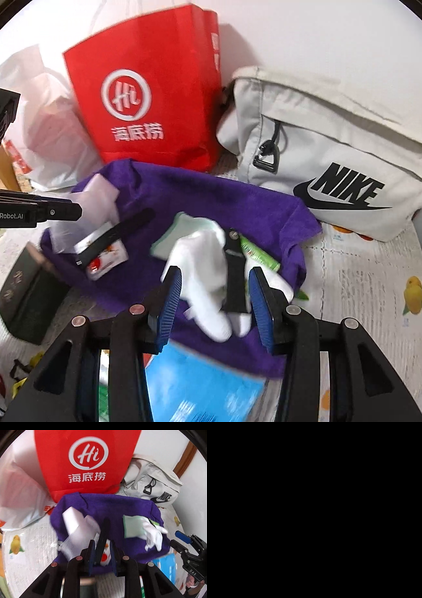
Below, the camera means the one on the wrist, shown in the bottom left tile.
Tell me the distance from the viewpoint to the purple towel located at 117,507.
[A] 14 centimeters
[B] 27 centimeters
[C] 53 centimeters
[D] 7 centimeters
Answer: [B] 27 centimeters
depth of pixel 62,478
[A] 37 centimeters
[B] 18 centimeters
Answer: [B] 18 centimeters
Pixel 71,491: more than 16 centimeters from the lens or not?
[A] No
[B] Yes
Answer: [B] Yes
